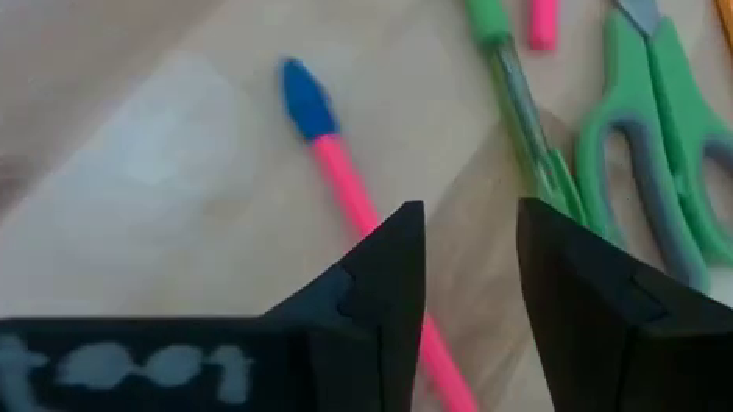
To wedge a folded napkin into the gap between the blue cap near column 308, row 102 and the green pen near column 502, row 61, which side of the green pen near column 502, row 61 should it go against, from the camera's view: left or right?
left

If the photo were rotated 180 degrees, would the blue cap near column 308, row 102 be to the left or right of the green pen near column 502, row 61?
right

